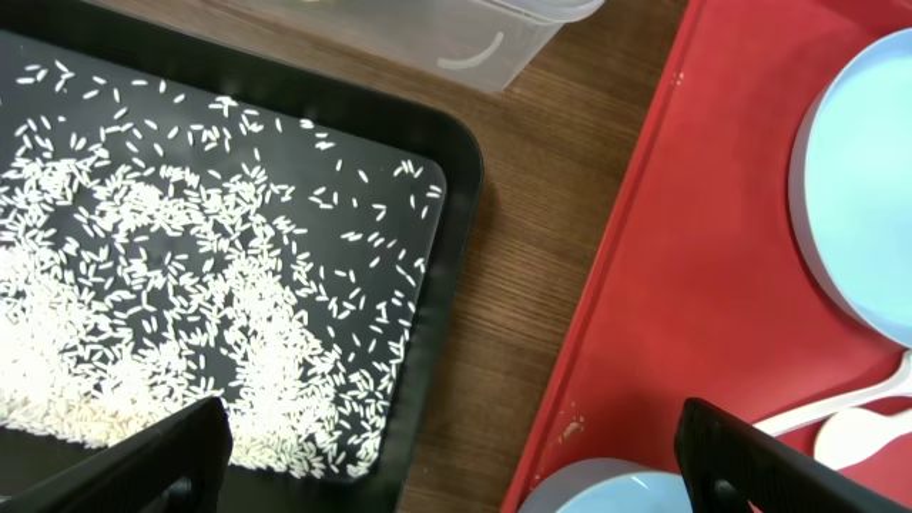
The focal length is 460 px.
Determine the displacement, expressed in the gripper frame, that brings the fingertips to the spoon at [857, 433]. Say it as you would aloud.
Answer:
Right twenty-two centimetres, down thirteen centimetres, forward twelve centimetres
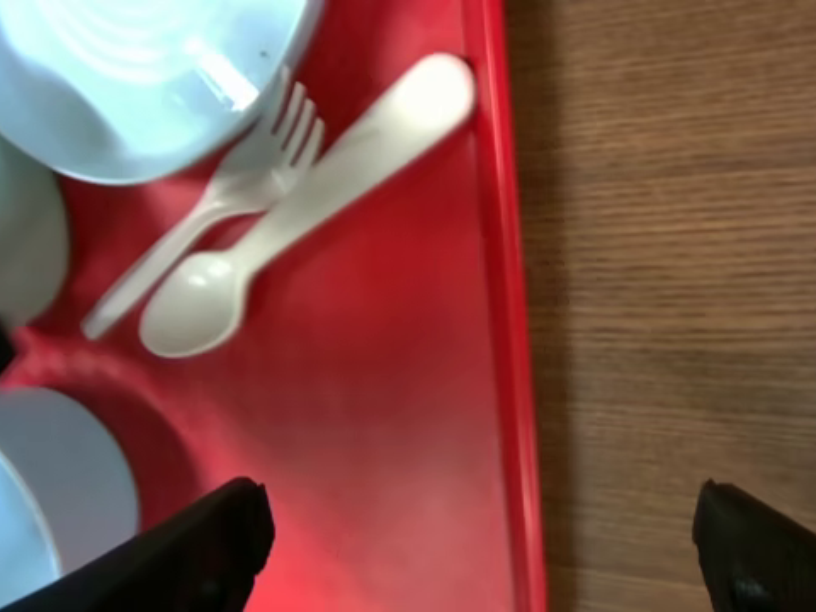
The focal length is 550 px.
Determine the displacement, expressed in the gripper frame, that brings the fingertips to the white spoon handle at [425, 104]. Say it as you would aloud.
Answer:
Left two centimetres, up six centimetres, forward ten centimetres
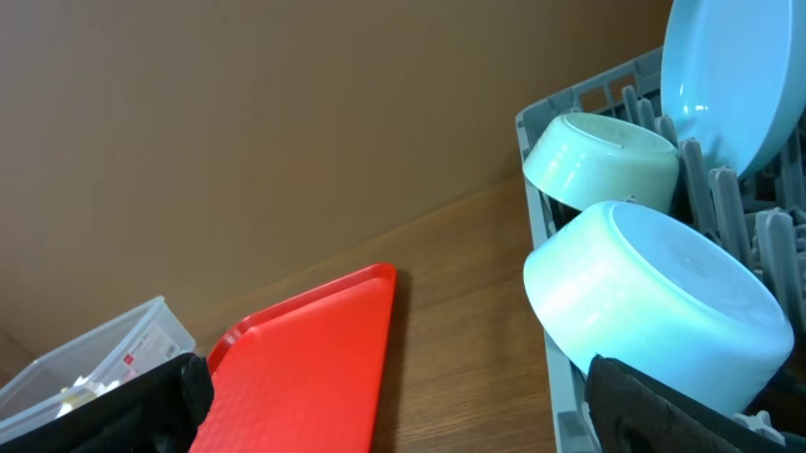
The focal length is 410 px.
Determine the displacement, expressed in the gripper frame, that brings the fingertips to the plate at [734, 44]. Say it as you would aloud.
Answer:
Right twenty-five centimetres, up seven centimetres, forward twenty-seven centimetres
